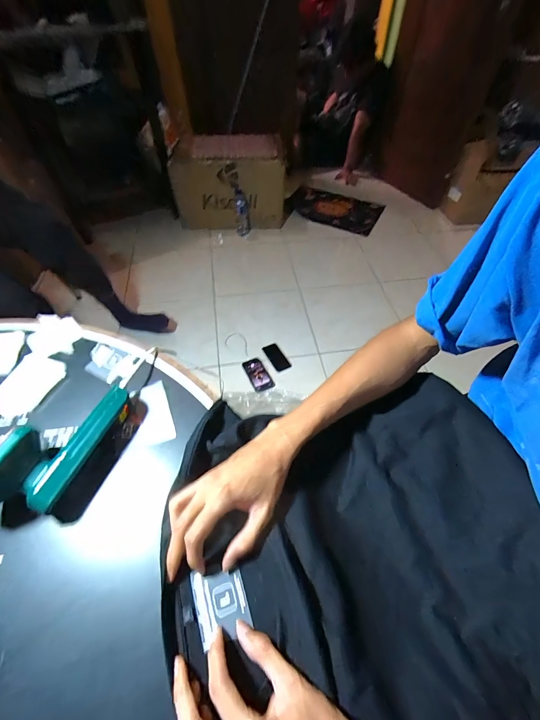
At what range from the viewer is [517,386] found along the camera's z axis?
33.1 cm

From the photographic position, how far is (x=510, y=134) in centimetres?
177.8

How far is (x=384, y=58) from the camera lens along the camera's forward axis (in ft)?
6.542

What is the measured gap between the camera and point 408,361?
15.95 inches

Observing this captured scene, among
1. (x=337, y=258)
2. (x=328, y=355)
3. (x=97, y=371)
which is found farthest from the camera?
(x=337, y=258)

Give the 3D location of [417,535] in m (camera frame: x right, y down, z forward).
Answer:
(0.178, 0.212, 0.346)

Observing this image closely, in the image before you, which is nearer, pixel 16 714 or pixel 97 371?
pixel 16 714

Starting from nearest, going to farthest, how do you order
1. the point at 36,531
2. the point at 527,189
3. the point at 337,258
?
1. the point at 527,189
2. the point at 36,531
3. the point at 337,258

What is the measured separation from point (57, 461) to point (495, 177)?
2.308 meters

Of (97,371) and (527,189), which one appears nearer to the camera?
(527,189)

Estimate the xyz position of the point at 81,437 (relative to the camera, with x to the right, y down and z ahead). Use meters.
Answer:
(-0.225, 0.096, 0.376)

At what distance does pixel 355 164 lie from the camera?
2.194m

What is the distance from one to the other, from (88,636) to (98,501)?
13.3 cm

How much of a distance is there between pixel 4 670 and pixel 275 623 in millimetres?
255

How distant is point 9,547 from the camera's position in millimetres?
343

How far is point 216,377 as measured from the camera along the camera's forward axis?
45.85 inches

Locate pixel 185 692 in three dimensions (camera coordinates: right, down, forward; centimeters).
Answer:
(-7.0, 27.9, 24.1)

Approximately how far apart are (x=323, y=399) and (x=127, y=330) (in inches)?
41.86

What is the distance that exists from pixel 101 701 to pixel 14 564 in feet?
0.546

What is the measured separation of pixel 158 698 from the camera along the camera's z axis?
0.869 ft

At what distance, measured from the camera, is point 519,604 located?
279 mm

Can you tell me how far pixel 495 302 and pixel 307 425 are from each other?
9.05 inches

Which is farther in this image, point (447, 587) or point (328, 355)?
point (328, 355)
